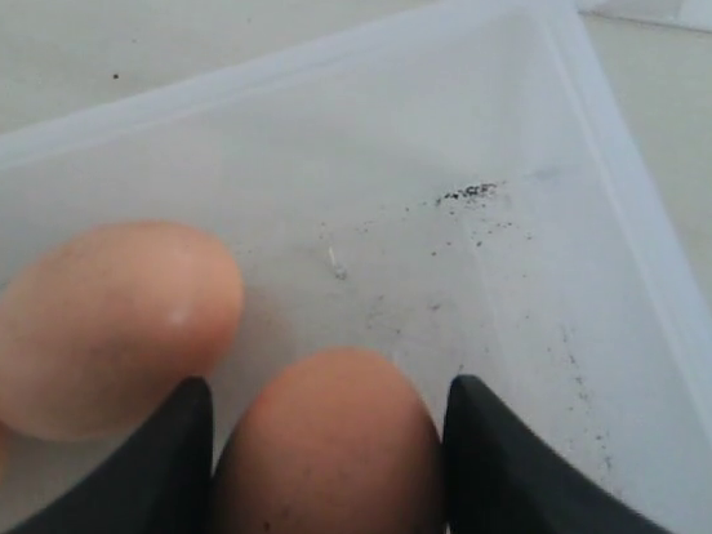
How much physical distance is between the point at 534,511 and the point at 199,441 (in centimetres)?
5.1

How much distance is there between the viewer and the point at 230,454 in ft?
0.33

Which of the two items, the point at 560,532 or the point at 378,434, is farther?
the point at 378,434

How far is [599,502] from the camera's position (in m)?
0.08

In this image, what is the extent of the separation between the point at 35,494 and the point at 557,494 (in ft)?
0.39

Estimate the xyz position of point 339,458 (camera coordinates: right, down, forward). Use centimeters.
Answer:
(-0.2, 2.8, 9.4)

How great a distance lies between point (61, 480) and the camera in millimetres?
145

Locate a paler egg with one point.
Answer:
[105, 326]

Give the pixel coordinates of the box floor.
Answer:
(477, 268)

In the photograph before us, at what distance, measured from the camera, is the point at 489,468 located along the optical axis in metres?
0.10

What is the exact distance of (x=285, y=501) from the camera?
0.09 m

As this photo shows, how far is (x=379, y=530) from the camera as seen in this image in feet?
0.30

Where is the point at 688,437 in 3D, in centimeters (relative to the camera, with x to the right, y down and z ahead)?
(6.4, 3.3, 12.6)

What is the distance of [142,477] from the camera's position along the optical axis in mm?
82

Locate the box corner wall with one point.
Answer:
(568, 49)

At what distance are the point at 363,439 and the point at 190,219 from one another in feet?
0.33

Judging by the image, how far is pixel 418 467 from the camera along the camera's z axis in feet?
0.32

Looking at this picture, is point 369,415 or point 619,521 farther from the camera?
point 369,415
